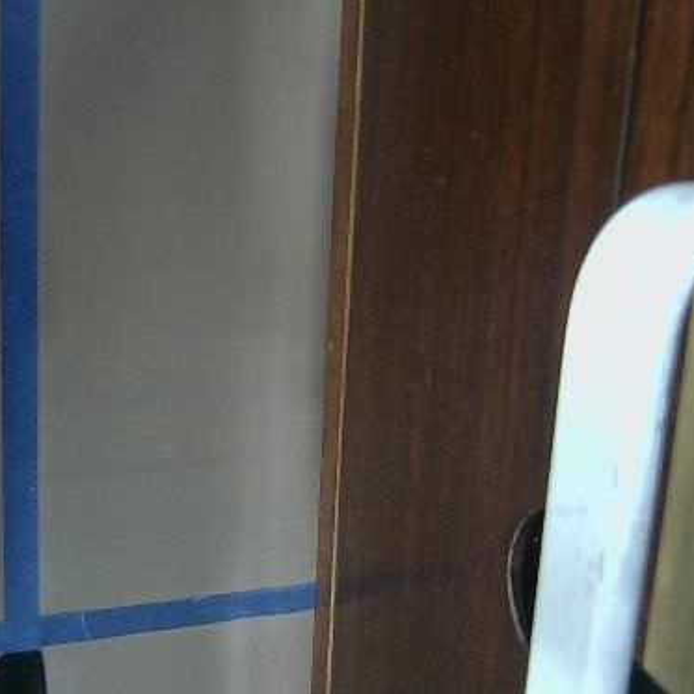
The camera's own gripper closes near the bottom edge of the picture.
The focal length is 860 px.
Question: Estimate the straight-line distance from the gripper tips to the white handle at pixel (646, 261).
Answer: 95 millimeters

